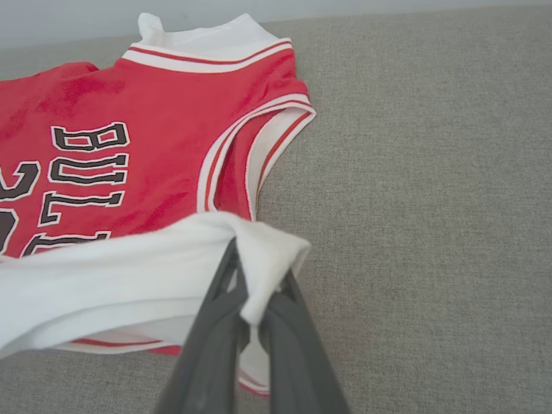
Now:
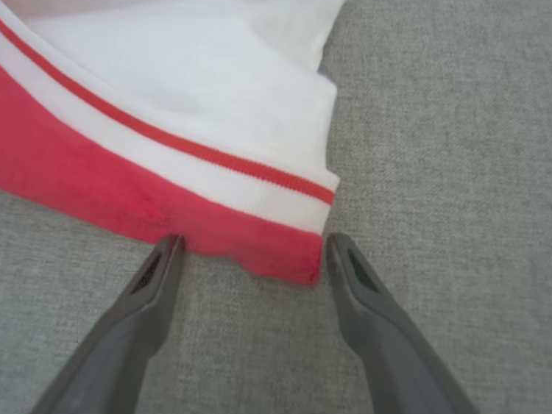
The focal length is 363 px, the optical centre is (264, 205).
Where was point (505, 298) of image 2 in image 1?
[399, 391]
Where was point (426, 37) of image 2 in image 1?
[365, 212]
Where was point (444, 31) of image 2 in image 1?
[377, 207]
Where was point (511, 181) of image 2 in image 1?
[408, 316]
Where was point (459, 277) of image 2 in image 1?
[373, 378]
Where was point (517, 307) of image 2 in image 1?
[405, 396]
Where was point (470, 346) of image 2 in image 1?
out of view
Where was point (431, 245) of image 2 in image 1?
[358, 358]
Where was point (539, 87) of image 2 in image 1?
[435, 248]
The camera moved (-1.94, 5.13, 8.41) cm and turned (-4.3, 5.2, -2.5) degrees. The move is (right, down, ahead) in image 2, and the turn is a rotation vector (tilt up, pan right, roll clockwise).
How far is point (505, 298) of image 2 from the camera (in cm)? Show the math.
In image 1: (399, 391)
Lens distortion: small
With the camera's turn undone = (399, 391) rotated by (4.3, -5.2, 2.5) degrees = (352, 358)
Disparity in x = 352 - 505 = -153 px
Pixels from centre = 352 - 264 = 88 px
Depth = (focal length · move right - pixels from centre · move ahead) / disparity = (363 · (-1.94) - 88 · 8.41) / (-153) = (-704.22 - 740.08) / (-153) = -1444.3 / (-153) = 9.4 cm
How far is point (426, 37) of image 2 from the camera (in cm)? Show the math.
In image 1: (365, 212)
Lens distortion: small
With the camera's turn undone = (365, 212) rotated by (4.3, -5.2, 2.5) degrees = (331, 188)
Disparity in y = 188 - 37 = 151 px
Pixels from centre = 188 - 205 = -17 px
Depth = (focal length · move down - pixels from centre · move ahead) / disparity = (363 · 5.13 - (-17) · 8.41) / 151 = (1862.19 - (-142.97)) / 151 = 2005.16 / 151 = 13.3 cm
